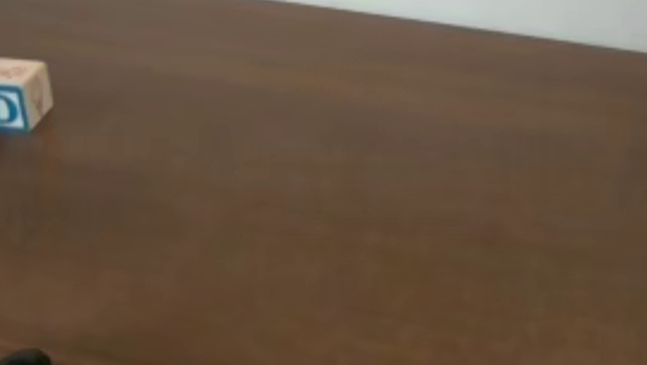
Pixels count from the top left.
So how far away from us is pixel (600, 325) in this picture in meters?
Answer:
approx. 0.342 m
closer to camera: pixel (79, 5) or pixel (132, 268)?
Answer:
pixel (132, 268)
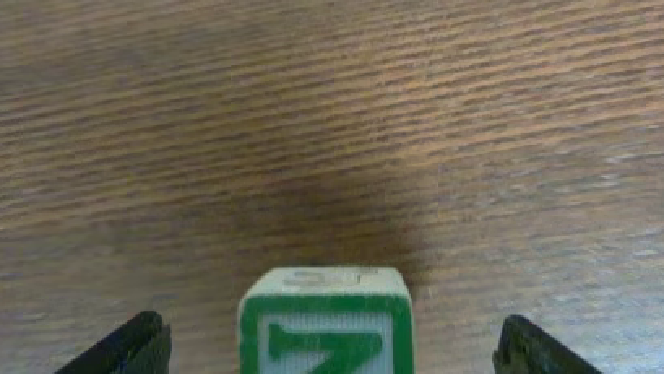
So how far away from us is the green block at (325, 343) in this picture in meters?
Answer:
approx. 0.089 m
